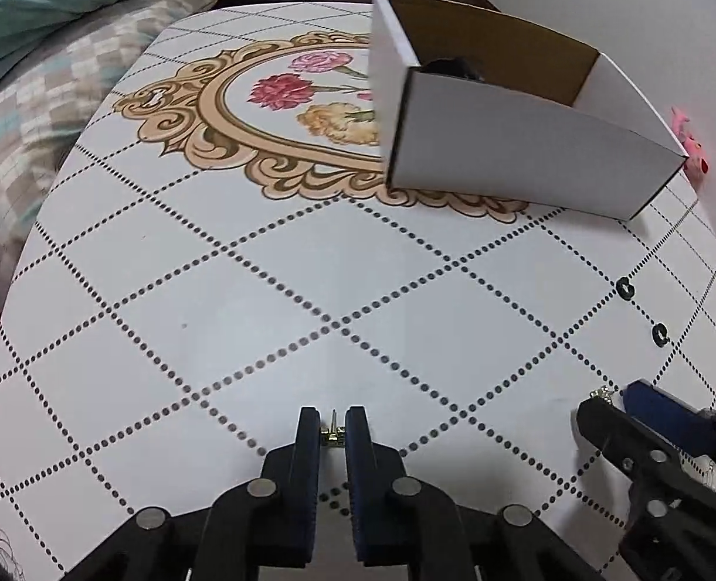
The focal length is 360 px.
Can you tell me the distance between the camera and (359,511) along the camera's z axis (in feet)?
0.218

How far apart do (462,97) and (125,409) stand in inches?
7.41

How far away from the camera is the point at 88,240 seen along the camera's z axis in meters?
0.152

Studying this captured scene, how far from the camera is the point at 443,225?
0.565 ft

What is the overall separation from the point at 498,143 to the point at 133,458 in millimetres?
209

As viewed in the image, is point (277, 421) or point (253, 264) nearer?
point (277, 421)

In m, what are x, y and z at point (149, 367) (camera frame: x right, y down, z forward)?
(-0.086, 0.031, 0.128)

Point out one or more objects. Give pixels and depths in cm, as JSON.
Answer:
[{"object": "worktop", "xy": [221, 335], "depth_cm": 13.8}]

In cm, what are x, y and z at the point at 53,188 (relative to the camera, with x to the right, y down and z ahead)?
(-19.8, -7.5, 16.8)

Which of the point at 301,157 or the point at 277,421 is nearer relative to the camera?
the point at 277,421

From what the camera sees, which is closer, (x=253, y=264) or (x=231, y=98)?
(x=253, y=264)

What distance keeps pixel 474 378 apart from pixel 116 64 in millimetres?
410

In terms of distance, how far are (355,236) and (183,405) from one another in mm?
105

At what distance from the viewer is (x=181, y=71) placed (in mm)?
228

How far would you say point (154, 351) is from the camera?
13.2cm

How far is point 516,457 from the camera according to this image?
0.415 feet

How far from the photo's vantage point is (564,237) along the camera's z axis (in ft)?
0.589

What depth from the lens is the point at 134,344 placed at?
0.433 ft
